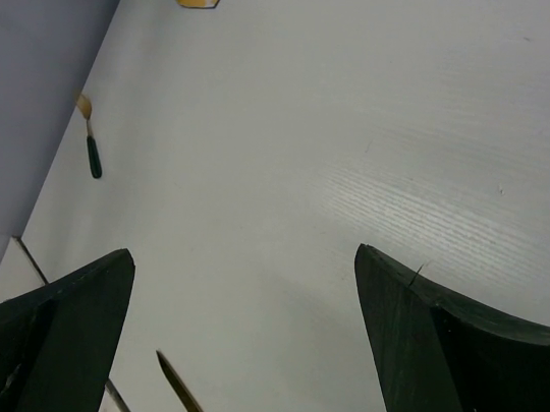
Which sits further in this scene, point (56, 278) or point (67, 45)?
point (67, 45)

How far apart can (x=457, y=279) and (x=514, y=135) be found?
0.098 meters

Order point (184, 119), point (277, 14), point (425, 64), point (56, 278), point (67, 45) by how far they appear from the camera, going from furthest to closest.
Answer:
point (67, 45) > point (56, 278) > point (184, 119) > point (277, 14) > point (425, 64)

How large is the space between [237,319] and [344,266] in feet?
0.379

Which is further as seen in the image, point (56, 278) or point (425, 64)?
point (56, 278)

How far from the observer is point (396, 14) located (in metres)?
0.330

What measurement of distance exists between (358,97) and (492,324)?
281mm

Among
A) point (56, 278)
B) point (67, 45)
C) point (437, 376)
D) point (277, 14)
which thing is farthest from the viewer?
point (67, 45)

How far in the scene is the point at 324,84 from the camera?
35.9 centimetres

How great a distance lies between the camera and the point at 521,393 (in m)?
0.058

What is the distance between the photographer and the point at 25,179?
69.7 cm

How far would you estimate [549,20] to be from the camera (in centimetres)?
26.1

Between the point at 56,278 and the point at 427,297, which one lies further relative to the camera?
the point at 56,278

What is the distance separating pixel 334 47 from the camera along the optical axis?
36.2cm

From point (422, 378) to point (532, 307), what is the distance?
0.182 meters

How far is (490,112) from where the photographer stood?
0.270 metres

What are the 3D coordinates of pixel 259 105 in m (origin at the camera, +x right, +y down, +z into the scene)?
(-0.016, -0.101, 0.405)

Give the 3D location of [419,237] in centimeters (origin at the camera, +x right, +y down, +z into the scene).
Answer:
(9.9, 2.2, 28.1)

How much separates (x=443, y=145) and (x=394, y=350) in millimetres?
210

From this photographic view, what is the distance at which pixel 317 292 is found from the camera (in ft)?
1.046

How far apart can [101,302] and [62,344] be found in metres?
0.024

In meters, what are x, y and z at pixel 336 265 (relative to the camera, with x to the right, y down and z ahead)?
(0.047, 0.046, 0.314)

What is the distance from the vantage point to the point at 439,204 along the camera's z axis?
0.277m
